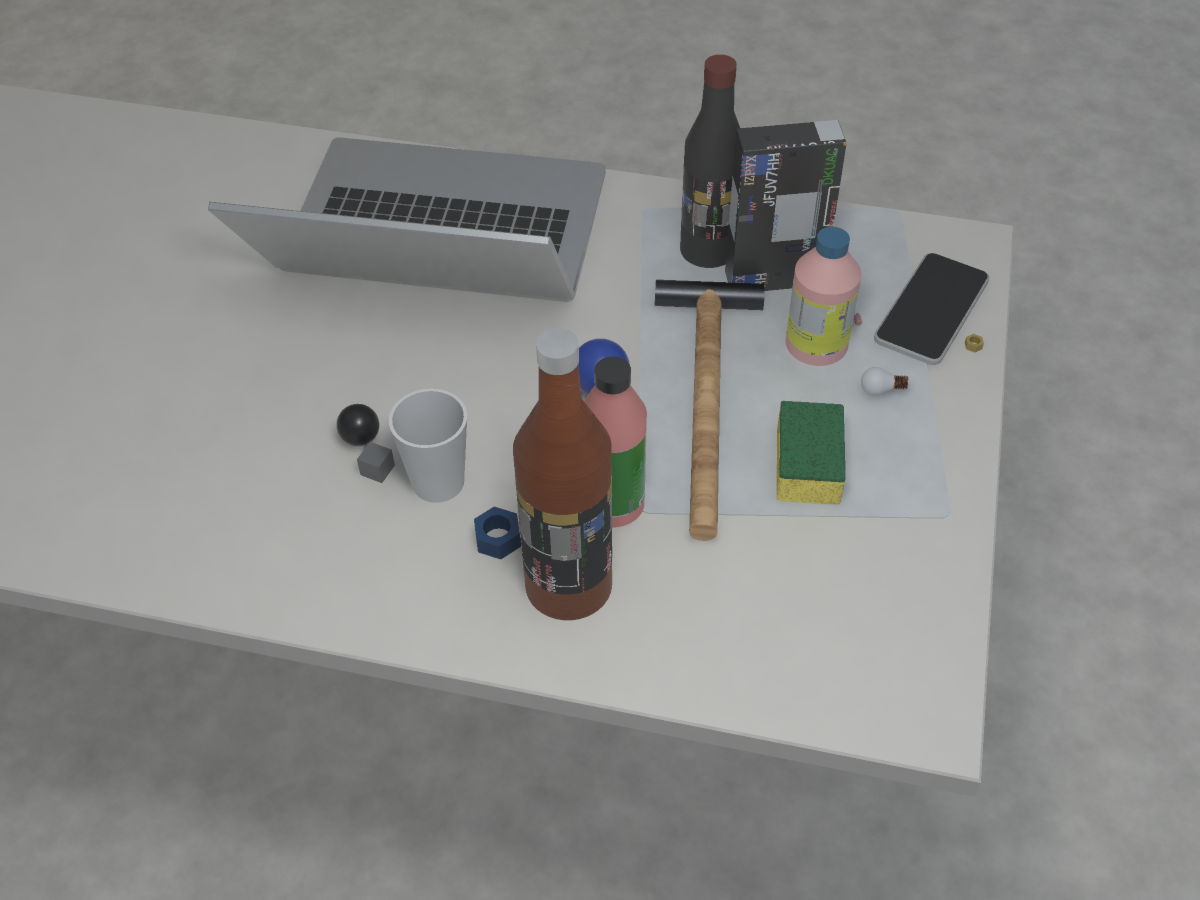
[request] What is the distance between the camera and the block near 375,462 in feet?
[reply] 4.2
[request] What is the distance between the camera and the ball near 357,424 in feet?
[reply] 4.2
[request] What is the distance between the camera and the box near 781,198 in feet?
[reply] 4.4
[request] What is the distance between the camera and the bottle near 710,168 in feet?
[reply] 4.5
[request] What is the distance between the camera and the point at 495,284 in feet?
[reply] 4.6
